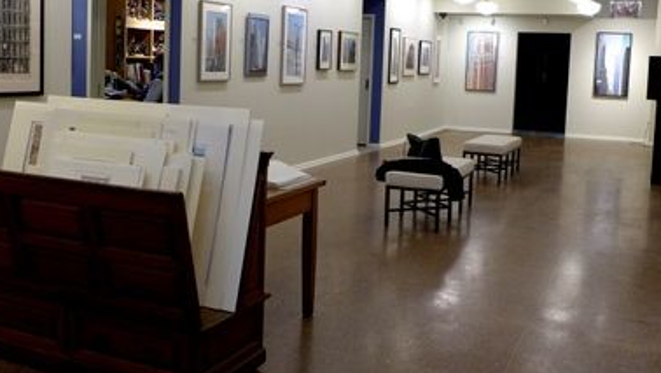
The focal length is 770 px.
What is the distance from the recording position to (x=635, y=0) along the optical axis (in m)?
15.3

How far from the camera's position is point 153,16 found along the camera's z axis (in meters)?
10.1

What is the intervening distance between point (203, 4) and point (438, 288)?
4.23 metres

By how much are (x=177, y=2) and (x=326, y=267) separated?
3470 mm

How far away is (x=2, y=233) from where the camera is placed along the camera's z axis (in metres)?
3.63

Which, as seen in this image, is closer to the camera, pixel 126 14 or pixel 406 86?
pixel 126 14

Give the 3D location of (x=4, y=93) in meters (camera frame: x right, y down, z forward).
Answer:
(-2.37, -0.68, 5.64)

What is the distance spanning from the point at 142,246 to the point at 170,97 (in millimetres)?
4879

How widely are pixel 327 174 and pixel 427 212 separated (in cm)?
276

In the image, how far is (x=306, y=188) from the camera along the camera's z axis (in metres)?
4.41

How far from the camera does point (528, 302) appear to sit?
5.05 m

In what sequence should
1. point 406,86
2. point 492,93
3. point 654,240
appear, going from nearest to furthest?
point 654,240 → point 406,86 → point 492,93

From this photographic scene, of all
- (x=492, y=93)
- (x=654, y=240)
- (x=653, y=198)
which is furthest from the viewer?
(x=492, y=93)

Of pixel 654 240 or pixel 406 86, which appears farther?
pixel 406 86

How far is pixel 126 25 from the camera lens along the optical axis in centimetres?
965

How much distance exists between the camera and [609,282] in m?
5.58

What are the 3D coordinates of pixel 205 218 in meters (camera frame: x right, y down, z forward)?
(-0.56, 0.14, 3.50)

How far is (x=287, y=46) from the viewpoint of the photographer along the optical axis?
978cm

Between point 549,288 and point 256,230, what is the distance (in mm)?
2578

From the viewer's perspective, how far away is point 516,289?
5312mm

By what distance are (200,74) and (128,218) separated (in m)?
5.01

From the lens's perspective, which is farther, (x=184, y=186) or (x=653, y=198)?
(x=653, y=198)

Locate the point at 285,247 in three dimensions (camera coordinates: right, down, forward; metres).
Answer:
(-0.35, 0.48, 6.18)
